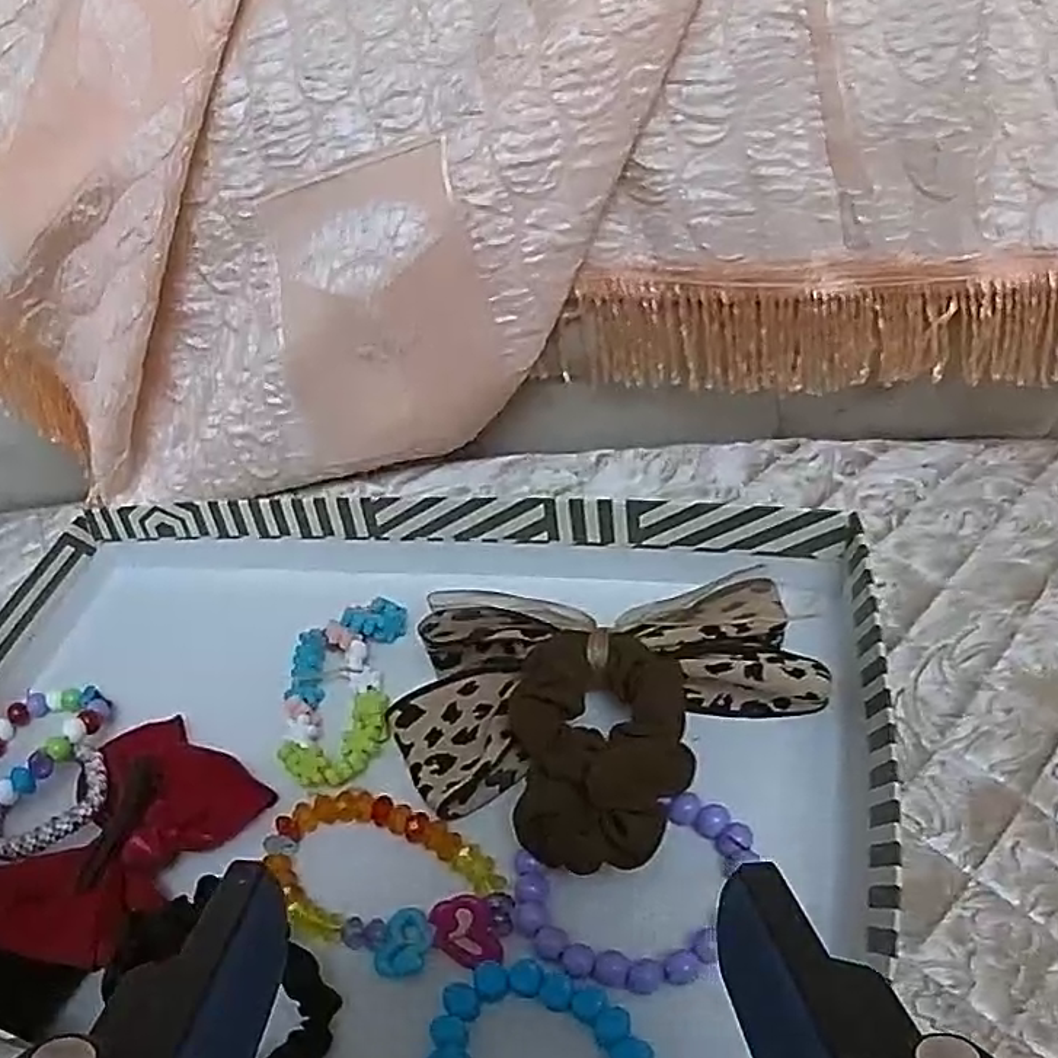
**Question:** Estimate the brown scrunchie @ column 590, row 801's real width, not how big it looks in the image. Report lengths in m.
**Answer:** Probably around 0.045 meters.

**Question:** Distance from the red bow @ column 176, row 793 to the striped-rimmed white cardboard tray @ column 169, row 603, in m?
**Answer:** It comes to 0.124 meters.

